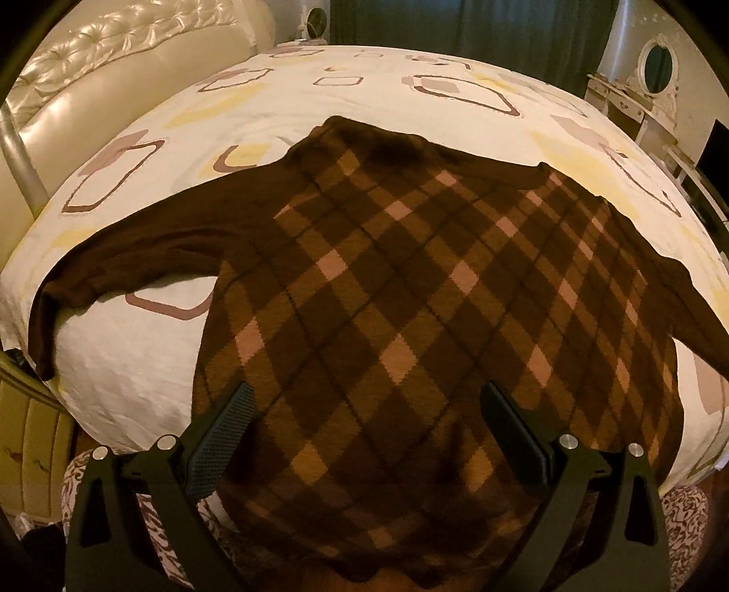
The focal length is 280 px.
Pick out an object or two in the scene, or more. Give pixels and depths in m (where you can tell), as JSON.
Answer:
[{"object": "brown argyle sweater", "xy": [401, 291], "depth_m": 0.166}, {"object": "oval mirror", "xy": [656, 68]}, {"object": "padded cream headboard", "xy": [114, 68]}, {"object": "bed sheet", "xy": [136, 364], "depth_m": 0.141}]

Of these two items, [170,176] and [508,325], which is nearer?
[508,325]

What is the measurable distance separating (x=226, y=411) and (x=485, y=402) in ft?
0.339

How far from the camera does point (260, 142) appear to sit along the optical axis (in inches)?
11.58

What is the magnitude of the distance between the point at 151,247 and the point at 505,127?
503 mm

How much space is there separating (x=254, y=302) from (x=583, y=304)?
0.757 ft

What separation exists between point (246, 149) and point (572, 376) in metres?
0.396

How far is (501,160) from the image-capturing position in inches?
10.86

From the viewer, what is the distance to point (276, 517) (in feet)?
0.337

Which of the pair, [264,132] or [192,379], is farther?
[264,132]

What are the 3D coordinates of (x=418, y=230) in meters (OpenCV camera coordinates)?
(0.037, -0.053, 0.194)

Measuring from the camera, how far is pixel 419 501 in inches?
4.24

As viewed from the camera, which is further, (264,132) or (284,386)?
(264,132)

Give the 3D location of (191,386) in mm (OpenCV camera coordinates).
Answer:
(-103, 48, 137)

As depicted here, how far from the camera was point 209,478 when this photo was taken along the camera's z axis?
6.4 centimetres

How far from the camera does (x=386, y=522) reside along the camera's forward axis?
4.05 inches

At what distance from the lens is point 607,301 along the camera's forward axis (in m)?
0.166

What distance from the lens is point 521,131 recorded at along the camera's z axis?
349mm
